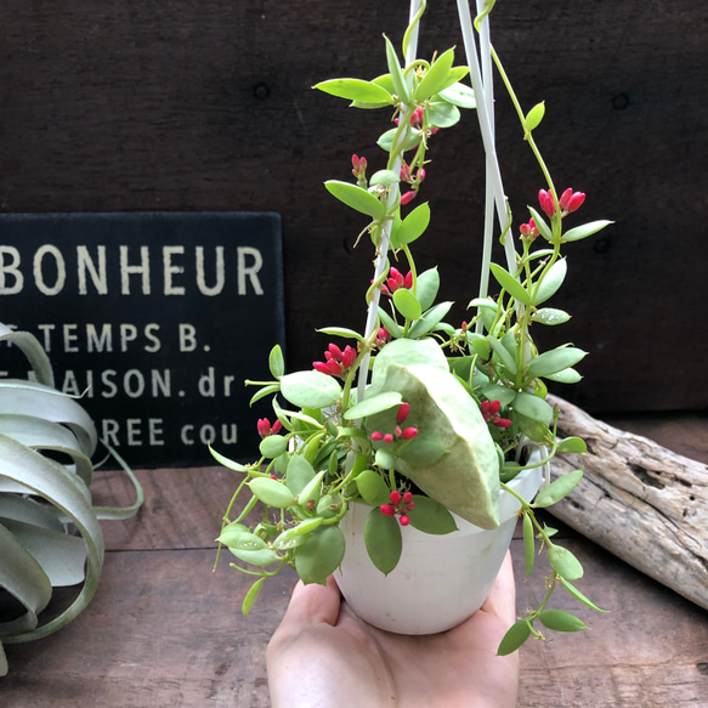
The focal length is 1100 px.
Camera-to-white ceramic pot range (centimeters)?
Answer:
53 cm
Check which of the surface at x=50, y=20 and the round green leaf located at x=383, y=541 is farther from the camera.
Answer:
the surface at x=50, y=20
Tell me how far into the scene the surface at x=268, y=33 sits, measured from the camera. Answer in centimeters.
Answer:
78 cm
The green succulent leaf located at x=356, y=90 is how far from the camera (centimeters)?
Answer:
45 cm
